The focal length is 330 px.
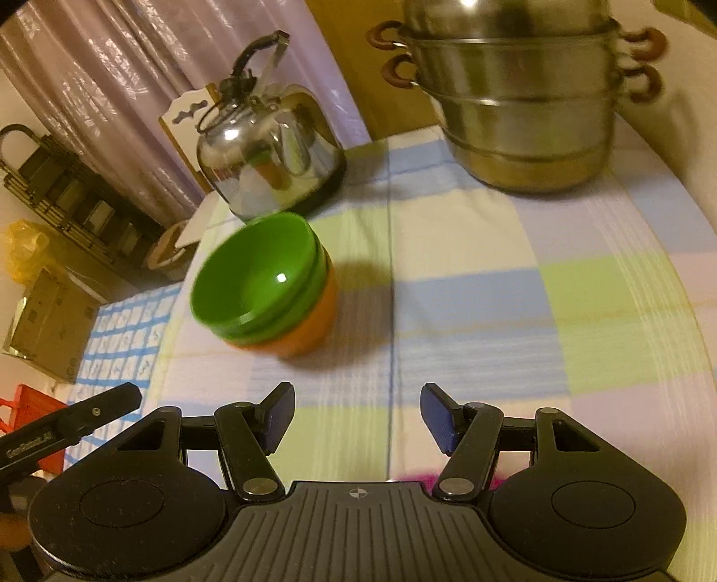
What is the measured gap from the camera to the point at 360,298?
40.5 cm

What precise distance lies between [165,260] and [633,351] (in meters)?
2.122

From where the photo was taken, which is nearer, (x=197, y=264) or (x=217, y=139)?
(x=217, y=139)

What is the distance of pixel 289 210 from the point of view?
510 millimetres

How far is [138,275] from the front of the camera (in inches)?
74.10

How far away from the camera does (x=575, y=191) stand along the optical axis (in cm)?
36.1

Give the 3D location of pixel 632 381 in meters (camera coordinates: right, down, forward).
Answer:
(0.259, 0.069, 0.227)

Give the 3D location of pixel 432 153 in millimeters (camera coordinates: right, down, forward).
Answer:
(129, -259, 508)

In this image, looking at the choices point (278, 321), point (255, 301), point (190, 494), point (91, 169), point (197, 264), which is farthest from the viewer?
point (91, 169)

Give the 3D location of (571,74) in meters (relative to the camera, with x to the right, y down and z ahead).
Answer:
(0.218, -0.237, 0.221)

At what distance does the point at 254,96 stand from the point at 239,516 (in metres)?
0.486

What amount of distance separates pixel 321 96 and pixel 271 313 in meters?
1.385

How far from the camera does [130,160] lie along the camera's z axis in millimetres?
1516

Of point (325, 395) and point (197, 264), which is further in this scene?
point (197, 264)

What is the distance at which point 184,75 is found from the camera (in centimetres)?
112.3

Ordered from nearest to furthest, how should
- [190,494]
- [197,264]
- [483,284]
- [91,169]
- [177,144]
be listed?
[190,494], [483,284], [197,264], [177,144], [91,169]

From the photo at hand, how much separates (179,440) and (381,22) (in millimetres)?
598

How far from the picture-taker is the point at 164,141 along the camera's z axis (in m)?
1.408

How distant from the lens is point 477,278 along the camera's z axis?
35.6 cm

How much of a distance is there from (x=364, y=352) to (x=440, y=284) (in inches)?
4.52

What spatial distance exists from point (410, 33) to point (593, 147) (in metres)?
0.256

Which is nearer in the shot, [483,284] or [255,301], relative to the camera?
[483,284]

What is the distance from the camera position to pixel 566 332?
282 millimetres
